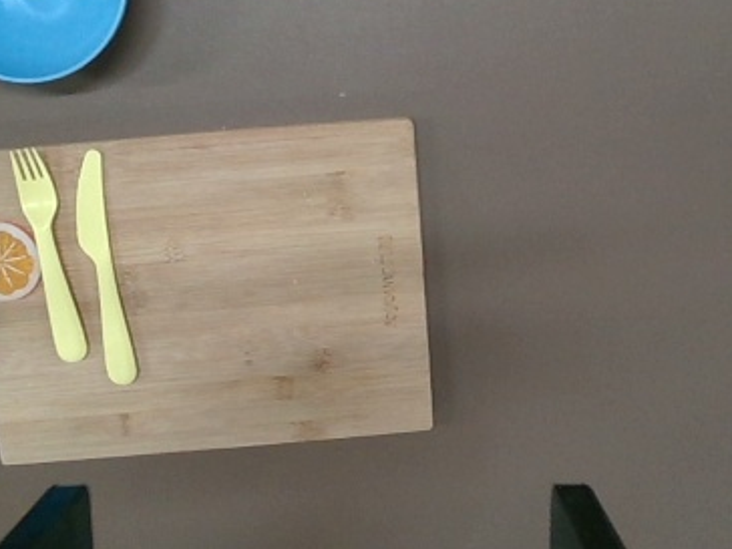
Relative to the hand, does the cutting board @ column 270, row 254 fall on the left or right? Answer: Left
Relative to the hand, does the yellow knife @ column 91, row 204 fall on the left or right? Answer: Left
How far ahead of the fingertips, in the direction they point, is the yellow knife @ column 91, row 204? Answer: 39.8 cm
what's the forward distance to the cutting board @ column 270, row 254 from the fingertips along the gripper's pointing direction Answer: 40.7 cm
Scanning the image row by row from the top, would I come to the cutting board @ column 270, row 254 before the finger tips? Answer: Yes
